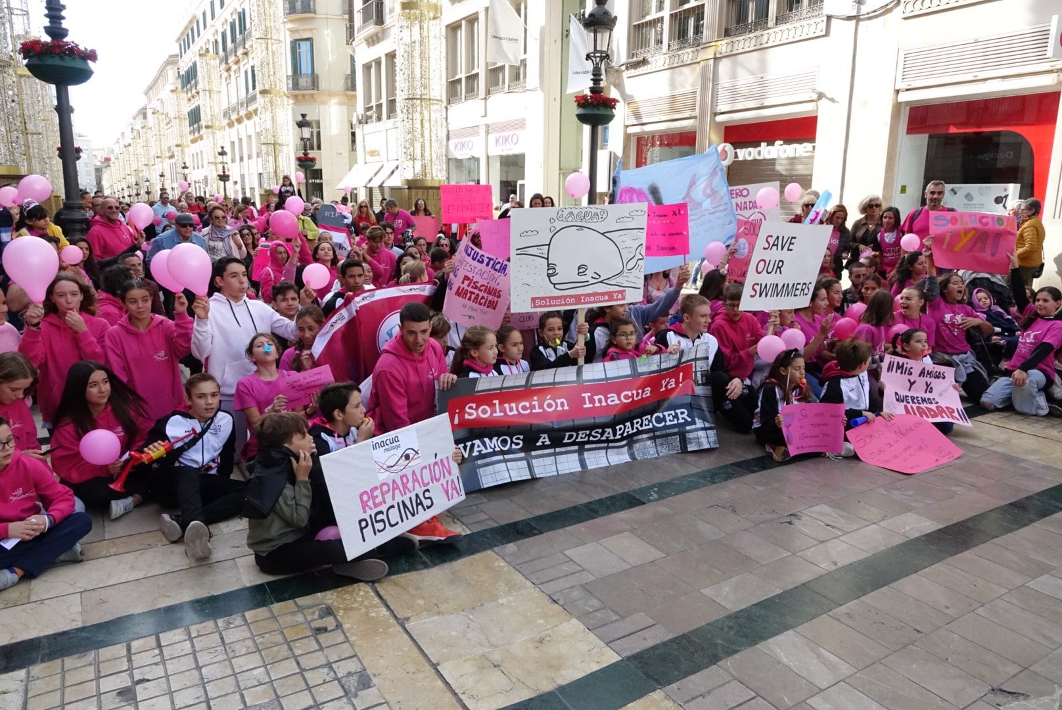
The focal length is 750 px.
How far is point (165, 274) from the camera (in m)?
5.531
